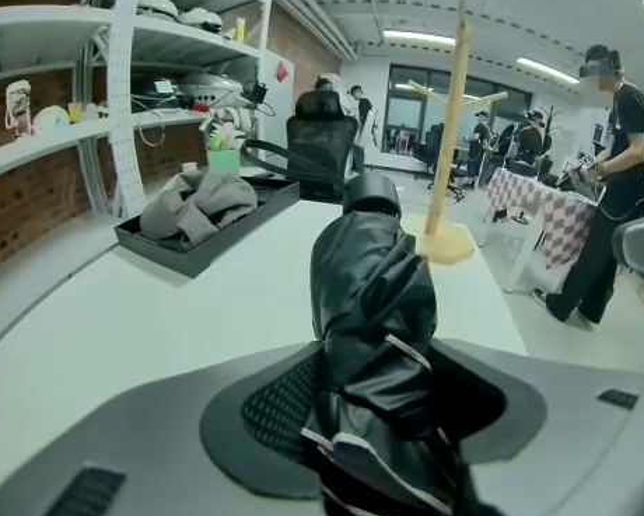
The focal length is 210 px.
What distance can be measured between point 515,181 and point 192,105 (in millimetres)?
2058

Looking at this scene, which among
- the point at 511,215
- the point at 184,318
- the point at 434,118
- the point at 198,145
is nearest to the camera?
the point at 184,318

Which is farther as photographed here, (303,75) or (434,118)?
(434,118)

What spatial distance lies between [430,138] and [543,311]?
379.1 cm

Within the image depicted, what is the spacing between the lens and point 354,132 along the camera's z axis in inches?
49.01

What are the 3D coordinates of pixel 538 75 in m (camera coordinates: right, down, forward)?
(4.326, -3.875, 1.972)

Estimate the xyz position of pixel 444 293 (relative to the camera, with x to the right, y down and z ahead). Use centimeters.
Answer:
(14.2, 4.5, 22.2)

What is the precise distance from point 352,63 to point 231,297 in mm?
5474

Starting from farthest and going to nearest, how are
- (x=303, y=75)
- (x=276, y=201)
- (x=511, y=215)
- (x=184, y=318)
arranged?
(x=303, y=75), (x=511, y=215), (x=276, y=201), (x=184, y=318)

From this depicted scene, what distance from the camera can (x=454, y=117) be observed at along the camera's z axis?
0.218m

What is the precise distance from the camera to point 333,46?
9.544 ft

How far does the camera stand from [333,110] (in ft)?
3.853

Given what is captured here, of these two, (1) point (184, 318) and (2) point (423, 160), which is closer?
(1) point (184, 318)

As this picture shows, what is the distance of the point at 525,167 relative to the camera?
101.0 cm

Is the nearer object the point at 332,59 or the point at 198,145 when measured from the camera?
the point at 198,145

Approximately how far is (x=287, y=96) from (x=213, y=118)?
3.189 ft

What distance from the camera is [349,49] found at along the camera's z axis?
9.500ft

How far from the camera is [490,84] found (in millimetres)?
2753

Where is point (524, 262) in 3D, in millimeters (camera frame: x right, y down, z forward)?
(1331, 66, 1016)

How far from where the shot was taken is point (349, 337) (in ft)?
0.340

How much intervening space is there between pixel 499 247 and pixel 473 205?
1.392 m

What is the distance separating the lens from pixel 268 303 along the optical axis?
0.750 feet

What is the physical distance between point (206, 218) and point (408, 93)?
5266 mm
